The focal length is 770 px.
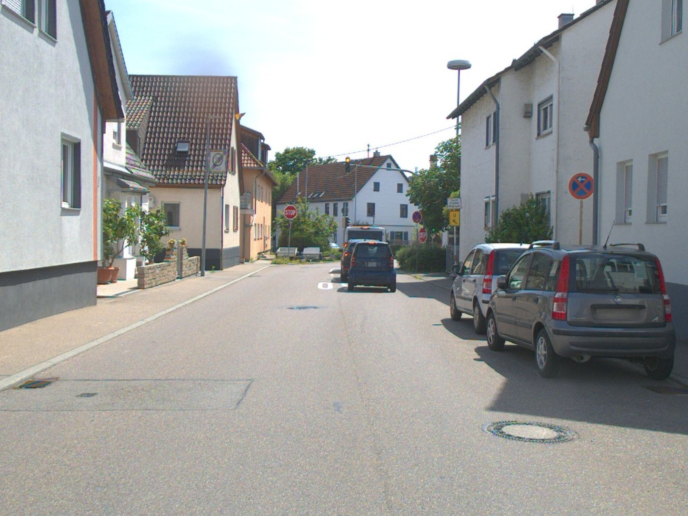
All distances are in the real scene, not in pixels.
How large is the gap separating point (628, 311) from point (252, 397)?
4.41 meters

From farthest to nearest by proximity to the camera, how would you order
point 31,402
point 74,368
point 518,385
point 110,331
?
point 110,331, point 74,368, point 518,385, point 31,402

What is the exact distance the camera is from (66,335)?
39.1 ft

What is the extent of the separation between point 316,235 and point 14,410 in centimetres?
5087

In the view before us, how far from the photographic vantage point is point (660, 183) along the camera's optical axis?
13.7 m

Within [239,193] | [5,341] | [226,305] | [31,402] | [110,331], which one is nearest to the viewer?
[31,402]

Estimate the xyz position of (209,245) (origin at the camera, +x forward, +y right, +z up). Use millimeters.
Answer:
(36955, -6447, 548)

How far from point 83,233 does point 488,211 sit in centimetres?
1647

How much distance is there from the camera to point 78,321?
44.9ft

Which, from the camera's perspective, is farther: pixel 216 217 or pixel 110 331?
pixel 216 217

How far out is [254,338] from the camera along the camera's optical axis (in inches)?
475

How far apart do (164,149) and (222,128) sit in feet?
10.0

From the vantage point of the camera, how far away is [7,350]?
406 inches

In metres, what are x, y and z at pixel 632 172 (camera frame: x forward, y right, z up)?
(14.81, 5.58, 1.59)

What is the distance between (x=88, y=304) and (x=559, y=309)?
10.7 meters

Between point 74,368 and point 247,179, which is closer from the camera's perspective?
point 74,368

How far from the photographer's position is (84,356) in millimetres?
10335

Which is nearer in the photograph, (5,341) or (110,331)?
(5,341)

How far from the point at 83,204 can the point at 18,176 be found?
3.32 m

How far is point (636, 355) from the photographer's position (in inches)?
362

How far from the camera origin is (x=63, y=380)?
8568mm

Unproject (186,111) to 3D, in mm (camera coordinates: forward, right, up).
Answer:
(39383, -8074, 7171)

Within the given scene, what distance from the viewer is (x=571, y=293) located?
8.88m
